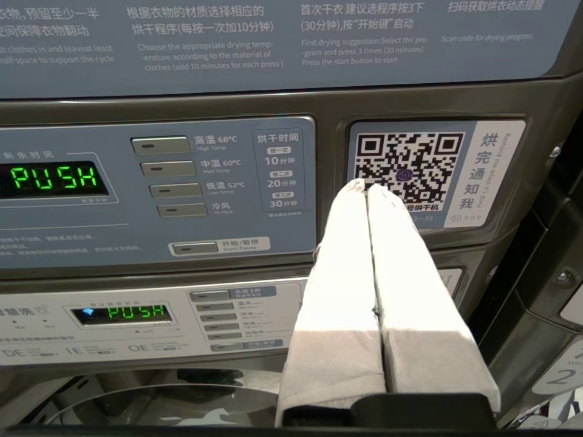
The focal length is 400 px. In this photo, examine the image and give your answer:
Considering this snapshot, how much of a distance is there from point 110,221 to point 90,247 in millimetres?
30

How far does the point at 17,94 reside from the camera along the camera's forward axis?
0.614ft

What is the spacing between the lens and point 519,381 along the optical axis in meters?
0.461

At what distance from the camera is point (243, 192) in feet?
0.751

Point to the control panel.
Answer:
(123, 187)

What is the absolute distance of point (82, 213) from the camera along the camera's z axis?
23.7 cm

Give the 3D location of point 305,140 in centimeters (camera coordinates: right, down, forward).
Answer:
(0.8, -4.0, 20.7)

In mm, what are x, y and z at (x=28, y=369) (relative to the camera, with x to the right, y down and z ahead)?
(-233, 136, 376)

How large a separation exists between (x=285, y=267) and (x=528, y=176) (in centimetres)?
17.2

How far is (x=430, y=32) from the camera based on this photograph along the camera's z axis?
6.70 inches

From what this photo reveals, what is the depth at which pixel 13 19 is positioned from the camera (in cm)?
16.6

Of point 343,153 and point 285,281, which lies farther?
point 285,281

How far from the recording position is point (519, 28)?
0.170 meters

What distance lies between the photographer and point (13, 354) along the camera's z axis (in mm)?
354

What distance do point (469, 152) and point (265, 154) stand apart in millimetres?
116

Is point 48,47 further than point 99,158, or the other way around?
point 99,158

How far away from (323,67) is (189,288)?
0.605 feet

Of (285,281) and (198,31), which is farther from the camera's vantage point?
(285,281)
